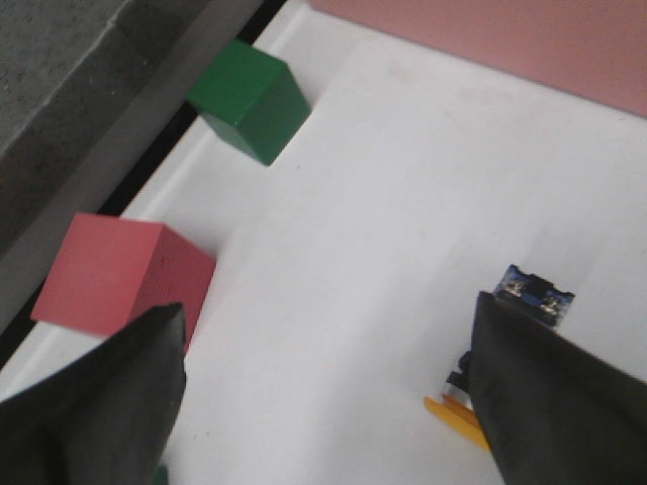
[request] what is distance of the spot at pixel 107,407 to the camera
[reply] The camera is 8 centimetres from the spot at pixel 107,407.
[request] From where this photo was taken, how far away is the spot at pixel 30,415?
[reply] I'd estimate 7 centimetres.
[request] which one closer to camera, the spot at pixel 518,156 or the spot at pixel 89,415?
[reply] The spot at pixel 89,415 is nearer the lens.
